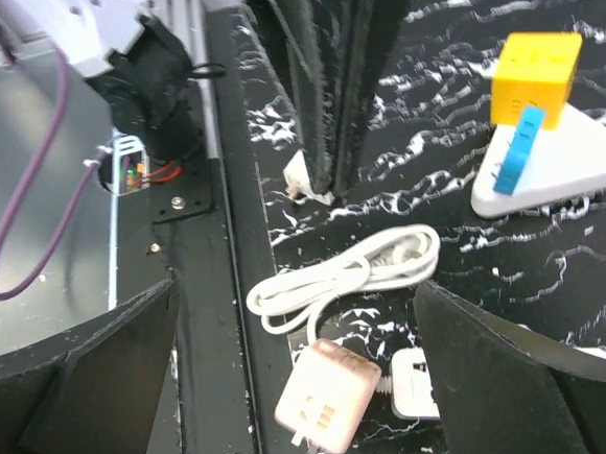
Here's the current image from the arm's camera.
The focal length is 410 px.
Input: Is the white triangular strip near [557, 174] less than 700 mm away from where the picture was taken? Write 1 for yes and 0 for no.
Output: 1
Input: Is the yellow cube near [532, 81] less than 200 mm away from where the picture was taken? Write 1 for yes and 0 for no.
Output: 0
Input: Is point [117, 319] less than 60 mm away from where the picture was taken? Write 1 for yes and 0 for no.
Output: 0
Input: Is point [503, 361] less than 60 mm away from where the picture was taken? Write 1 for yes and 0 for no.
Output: 0
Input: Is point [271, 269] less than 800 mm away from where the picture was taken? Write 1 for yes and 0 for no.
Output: 1
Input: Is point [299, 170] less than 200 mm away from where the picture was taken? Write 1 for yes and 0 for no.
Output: 0
